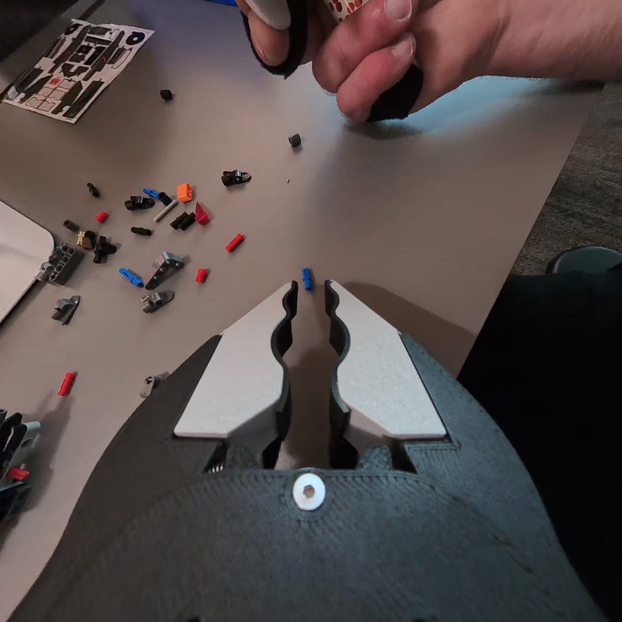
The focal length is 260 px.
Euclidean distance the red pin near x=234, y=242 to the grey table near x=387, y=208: 109 millimetres
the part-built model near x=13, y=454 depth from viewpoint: 157 millimetres
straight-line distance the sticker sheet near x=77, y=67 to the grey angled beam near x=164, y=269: 345 millimetres
